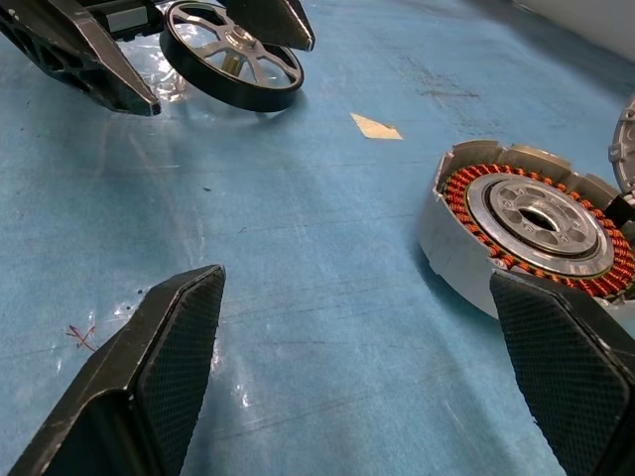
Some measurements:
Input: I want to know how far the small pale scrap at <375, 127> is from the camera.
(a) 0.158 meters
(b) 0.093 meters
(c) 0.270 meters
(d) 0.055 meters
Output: (c) 0.270 meters
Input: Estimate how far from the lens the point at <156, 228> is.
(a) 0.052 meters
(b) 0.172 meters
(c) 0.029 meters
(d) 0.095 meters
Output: (b) 0.172 meters
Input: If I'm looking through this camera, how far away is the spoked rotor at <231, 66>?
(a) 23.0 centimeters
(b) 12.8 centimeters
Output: (a) 23.0 centimeters
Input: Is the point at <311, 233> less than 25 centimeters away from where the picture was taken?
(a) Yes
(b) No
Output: (a) Yes
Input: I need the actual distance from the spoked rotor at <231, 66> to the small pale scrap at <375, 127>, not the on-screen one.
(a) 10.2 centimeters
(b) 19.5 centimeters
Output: (a) 10.2 centimeters
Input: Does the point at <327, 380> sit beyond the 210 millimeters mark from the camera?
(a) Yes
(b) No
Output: (b) No
